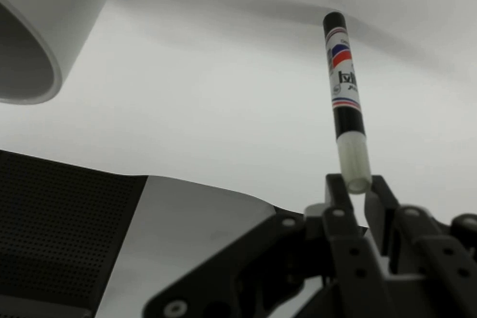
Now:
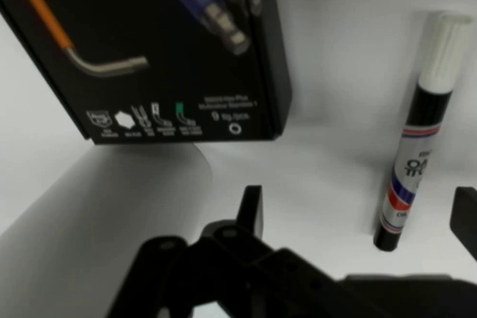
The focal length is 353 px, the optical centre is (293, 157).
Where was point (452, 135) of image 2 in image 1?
out of view
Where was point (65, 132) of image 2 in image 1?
out of view
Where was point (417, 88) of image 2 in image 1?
out of view
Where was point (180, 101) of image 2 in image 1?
out of view
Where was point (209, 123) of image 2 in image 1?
out of view
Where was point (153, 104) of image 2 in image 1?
out of view
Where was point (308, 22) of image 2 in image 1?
out of view
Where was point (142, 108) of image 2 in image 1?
out of view
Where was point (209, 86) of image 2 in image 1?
out of view
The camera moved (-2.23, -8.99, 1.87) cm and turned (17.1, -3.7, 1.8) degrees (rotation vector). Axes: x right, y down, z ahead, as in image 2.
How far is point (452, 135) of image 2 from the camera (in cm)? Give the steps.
Same point in image 1: out of view, so can't triangulate
Depth by eye ≈ 17.5 cm
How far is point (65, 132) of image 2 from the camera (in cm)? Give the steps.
Same point in image 1: out of view, so can't triangulate
Depth by eye ≈ 20.9 cm
